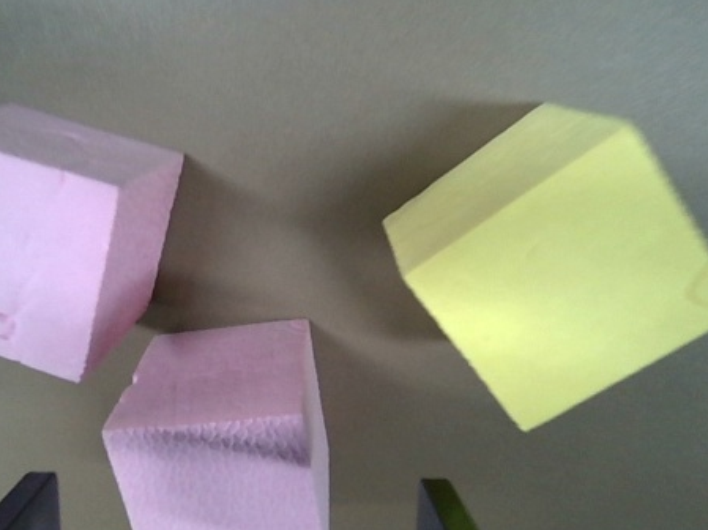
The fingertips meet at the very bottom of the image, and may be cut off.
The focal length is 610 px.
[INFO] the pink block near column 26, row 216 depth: 15.9 centimeters
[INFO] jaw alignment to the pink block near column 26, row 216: 5.5 centimeters left, 7.8 centimeters up
